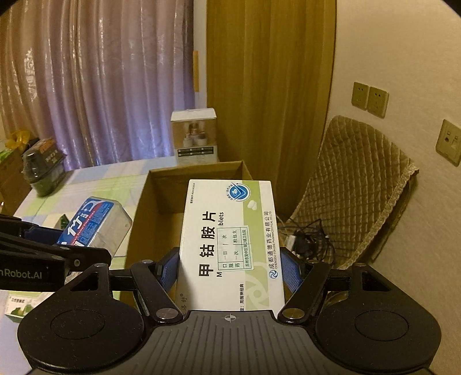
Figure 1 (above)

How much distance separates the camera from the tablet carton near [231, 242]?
137 mm.
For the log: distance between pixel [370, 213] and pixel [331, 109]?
474 mm.
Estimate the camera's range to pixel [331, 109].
771 mm.
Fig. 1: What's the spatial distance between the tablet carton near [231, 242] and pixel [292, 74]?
777 mm.
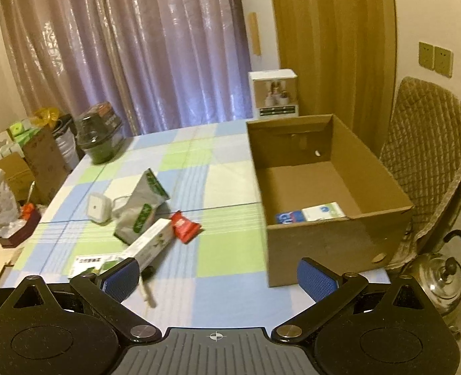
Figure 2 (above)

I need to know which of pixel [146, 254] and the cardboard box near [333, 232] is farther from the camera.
Pixel [146, 254].
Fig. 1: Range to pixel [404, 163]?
417 mm.
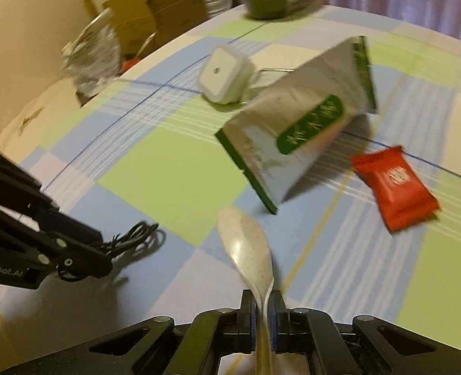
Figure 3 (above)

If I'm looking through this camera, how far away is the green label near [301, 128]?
198 mm.
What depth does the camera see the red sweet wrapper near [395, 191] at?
195 mm.
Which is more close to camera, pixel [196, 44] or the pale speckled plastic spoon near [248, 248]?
The pale speckled plastic spoon near [248, 248].
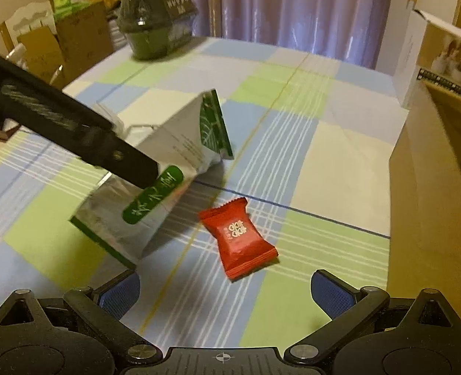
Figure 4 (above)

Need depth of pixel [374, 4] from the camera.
988 mm.
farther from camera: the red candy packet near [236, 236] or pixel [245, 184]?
Pixel [245, 184].
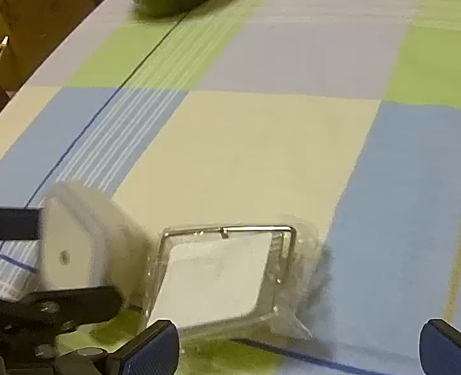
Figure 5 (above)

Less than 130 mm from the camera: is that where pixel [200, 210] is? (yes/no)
No.
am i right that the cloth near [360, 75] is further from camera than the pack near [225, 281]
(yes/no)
Yes.
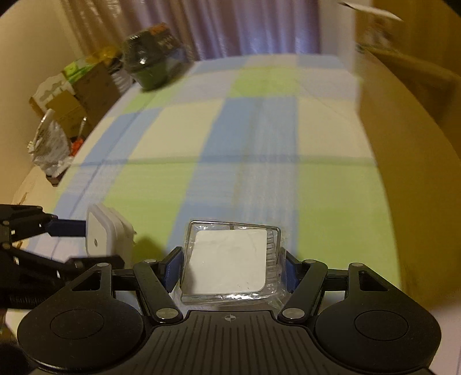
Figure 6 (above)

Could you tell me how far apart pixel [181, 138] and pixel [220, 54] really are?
1278 mm.
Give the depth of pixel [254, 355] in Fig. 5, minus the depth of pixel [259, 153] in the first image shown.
-651 mm.
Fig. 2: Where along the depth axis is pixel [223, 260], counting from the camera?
415 mm.
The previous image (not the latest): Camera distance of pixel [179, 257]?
229 mm.
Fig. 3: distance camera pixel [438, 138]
248 mm.
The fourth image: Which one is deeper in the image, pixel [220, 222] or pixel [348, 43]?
Pixel [348, 43].
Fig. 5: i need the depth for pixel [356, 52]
341 mm.
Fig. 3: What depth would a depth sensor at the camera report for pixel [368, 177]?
218 mm.
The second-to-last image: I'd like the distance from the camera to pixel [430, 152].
261 mm.
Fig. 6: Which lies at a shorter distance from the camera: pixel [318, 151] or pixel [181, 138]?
Pixel [318, 151].
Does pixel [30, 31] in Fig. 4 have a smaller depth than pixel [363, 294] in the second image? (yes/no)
No.
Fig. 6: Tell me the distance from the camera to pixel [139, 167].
338 mm.
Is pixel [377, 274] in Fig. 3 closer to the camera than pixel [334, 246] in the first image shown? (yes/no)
Yes.
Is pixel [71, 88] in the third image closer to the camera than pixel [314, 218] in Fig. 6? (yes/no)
No.
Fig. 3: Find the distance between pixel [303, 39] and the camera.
439 mm.
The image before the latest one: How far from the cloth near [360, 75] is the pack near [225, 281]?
192 mm.
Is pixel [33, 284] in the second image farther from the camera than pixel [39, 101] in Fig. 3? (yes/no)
No.
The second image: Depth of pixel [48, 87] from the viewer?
1465 mm.
